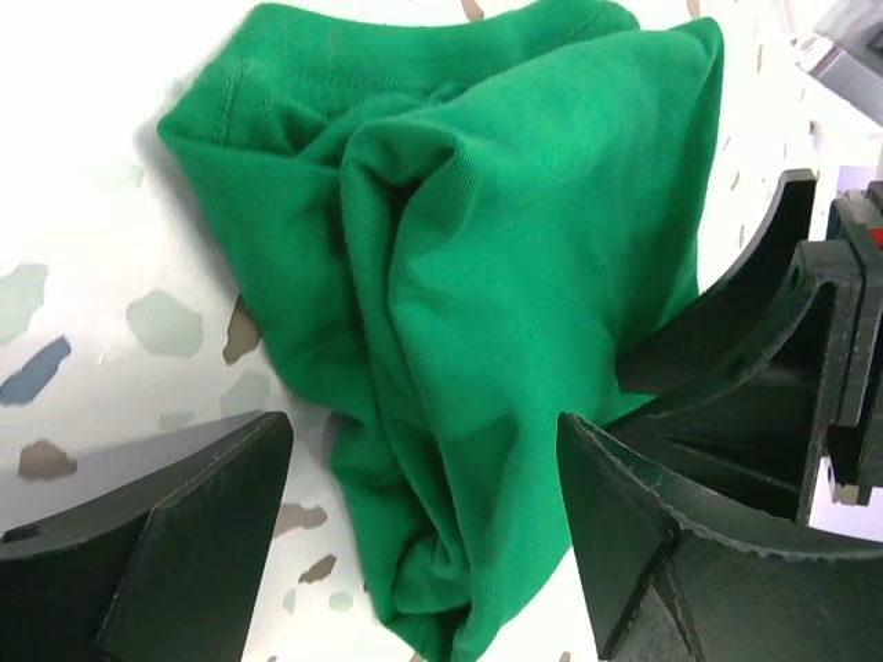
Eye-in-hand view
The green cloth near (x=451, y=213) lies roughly 5.9 centimetres from the fingertips.
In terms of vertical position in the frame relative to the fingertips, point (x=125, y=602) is further down.
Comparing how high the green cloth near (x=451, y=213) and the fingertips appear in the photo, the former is higher.
